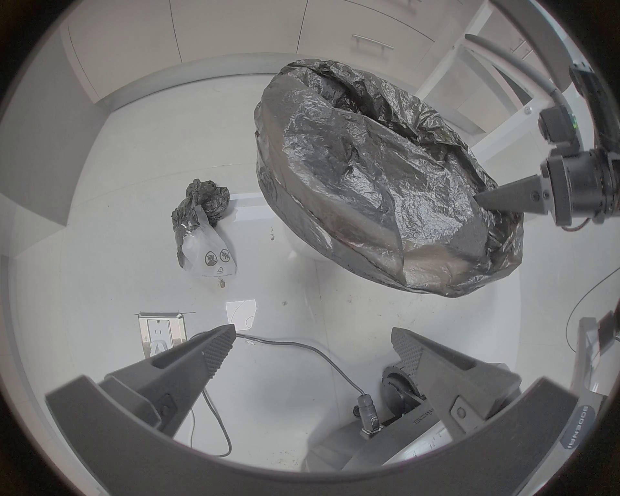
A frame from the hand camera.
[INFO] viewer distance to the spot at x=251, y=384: 26.4 centimeters
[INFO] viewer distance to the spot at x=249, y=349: 28.0 centimeters
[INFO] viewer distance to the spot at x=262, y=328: 29.4 centimeters
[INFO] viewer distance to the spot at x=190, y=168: 32.5 centimeters
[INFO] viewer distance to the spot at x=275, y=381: 27.5 centimeters
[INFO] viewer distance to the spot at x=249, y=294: 30.2 centimeters
